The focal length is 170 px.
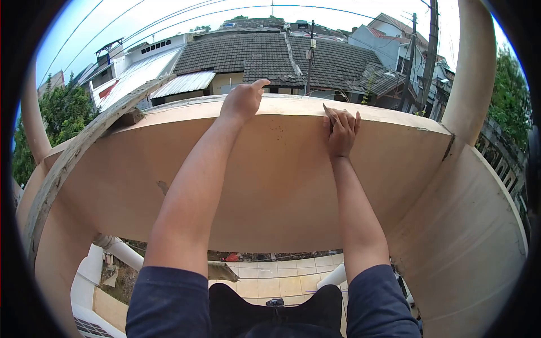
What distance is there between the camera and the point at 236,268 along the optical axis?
3.15 m

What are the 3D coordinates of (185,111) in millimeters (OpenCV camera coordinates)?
(-268, -172, 441)

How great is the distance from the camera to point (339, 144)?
0.42 metres

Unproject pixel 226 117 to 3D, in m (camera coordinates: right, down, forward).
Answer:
(-0.097, -0.102, 0.320)

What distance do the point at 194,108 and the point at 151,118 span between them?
0.495 ft

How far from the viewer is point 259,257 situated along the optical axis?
3486 mm

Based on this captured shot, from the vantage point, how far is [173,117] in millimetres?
410

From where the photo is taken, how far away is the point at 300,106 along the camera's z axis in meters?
0.46

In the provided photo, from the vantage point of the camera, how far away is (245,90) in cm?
34.8

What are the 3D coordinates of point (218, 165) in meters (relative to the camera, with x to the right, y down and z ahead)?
(-0.090, -0.006, 0.260)

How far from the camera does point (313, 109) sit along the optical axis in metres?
0.45

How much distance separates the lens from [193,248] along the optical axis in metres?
0.18

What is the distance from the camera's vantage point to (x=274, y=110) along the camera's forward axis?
0.43 metres
